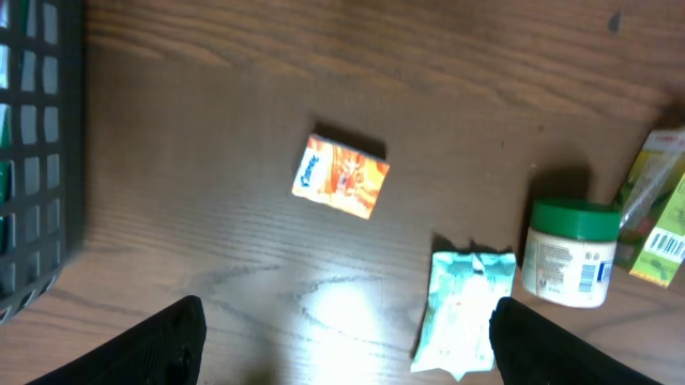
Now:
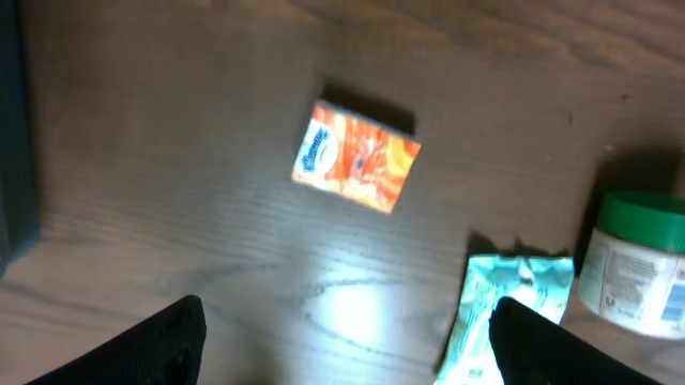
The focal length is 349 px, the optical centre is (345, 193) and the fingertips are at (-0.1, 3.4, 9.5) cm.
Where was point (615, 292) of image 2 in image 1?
[546, 275]
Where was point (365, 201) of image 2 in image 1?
[349, 210]
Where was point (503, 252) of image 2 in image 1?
[460, 250]
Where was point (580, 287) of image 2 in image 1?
[522, 275]
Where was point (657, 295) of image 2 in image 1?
[573, 274]
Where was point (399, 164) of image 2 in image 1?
[374, 180]
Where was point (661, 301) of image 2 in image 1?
[577, 277]
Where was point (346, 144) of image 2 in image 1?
[333, 166]
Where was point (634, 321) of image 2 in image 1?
[560, 296]
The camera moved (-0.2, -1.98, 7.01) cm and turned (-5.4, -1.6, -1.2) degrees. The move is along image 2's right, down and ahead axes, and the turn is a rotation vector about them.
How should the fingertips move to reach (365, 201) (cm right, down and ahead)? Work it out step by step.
In image 1: (349, 210)
Lens distortion: small
Corrected for the turn = (349, 210) rotated by (5.4, 1.6, 1.2) degrees = (359, 177)
Parallax in y = 177 - 201 = -24 px
Pixels from centre = 177 - 193 = -16 px
Depth = (focal length * move down - pixels from centre * move ahead) / parallax = (349 * (-1.98) - (-16) * 7.01) / (-24) = (-691.02 - (-112.16)) / (-24) = -578.86 / (-24) = 24.1 cm
Right of the camera = (x - centre x) * depth / focal length = (365 - 345) * 24.1 / 349 = 1.4 cm
Down from the camera = (y - centre y) * depth / focal length = (201 - 193) * 24.1 / 349 = 0.6 cm
Offset = (right, down, depth) - fingertips = (1.4, 0.6, 24.1) - (-0.1, 3.4, 9.5) = (1.5, -2.8, 14.6) cm
Would the fingertips close on that exact spot? no
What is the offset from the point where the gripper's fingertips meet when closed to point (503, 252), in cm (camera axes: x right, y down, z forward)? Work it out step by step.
In image 1: (460, 250)
Lens distortion: small
Corrected for the turn = (460, 250) rotated by (5.4, 1.6, 1.2) degrees = (469, 220)
Parallax in x = 469 - 503 = -34 px
Pixels from centre = 469 - 345 = 124 px
Depth = (focal length * move right - pixels from centre * move ahead) / parallax = (349 * (-0.2) - 124 * 7.01) / (-34) = (-69.8 - 869.24) / (-34) = -939.04 / (-34) = 27.6 cm
Right of the camera: about 12.6 cm
Down from the camera: about 4.8 cm
Offset = (right, down, depth) - fingertips = (12.6, 4.8, 27.6) - (-0.1, 3.4, 9.5) = (12.7, 1.4, 18.1) cm
Would the fingertips close on that exact spot? no
